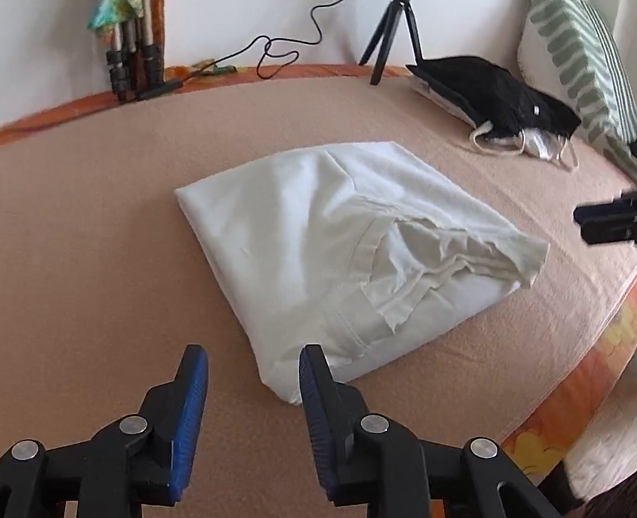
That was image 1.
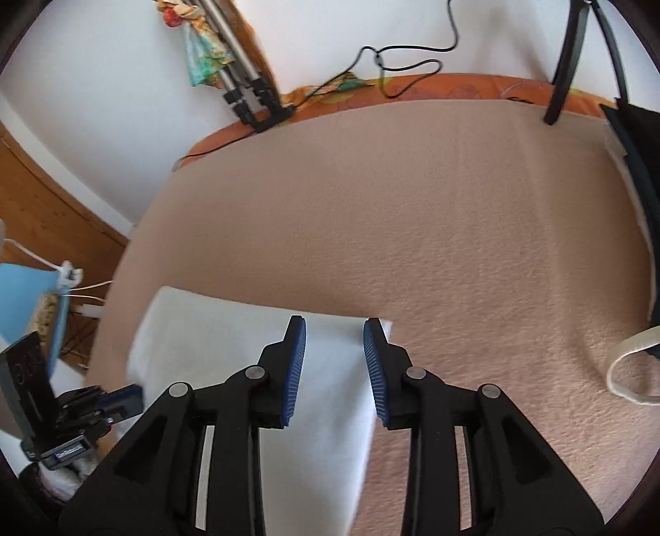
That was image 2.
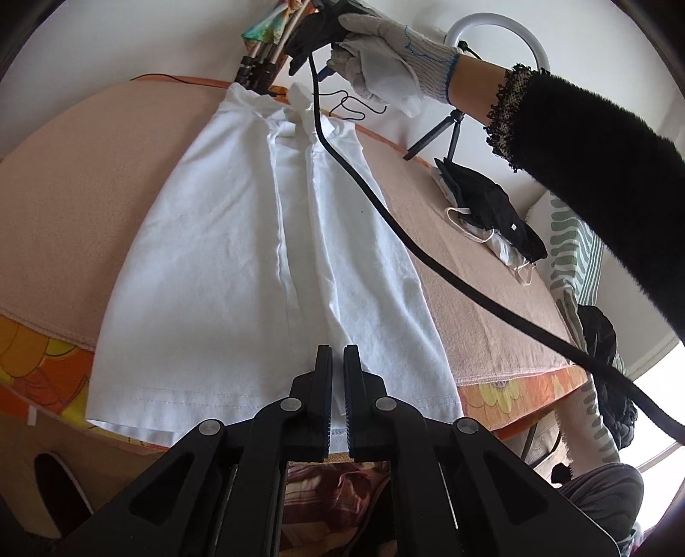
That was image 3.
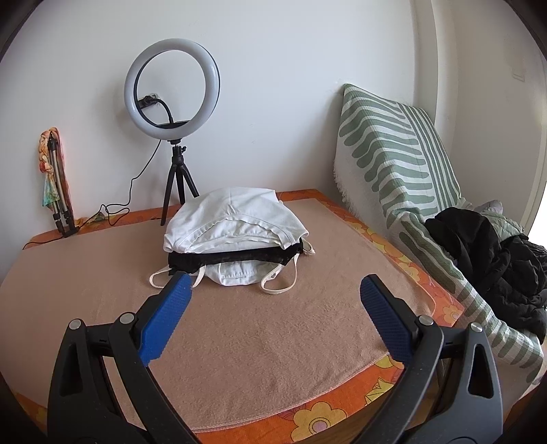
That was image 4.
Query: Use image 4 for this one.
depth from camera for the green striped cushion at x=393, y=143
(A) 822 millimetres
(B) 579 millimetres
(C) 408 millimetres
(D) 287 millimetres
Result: B
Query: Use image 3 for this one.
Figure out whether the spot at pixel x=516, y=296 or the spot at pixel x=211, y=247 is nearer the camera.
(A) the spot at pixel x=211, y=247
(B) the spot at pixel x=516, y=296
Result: A
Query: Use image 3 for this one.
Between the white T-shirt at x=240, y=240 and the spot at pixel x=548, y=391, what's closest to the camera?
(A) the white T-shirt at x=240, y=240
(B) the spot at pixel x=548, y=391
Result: A
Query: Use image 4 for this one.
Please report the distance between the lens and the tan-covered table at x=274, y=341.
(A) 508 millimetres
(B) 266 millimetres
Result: B
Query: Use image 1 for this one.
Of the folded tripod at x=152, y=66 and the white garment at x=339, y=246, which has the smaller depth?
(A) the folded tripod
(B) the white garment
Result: B
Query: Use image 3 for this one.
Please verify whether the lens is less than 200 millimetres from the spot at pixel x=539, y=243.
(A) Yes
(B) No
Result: B
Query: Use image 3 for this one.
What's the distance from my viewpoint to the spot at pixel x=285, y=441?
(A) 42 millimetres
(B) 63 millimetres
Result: B
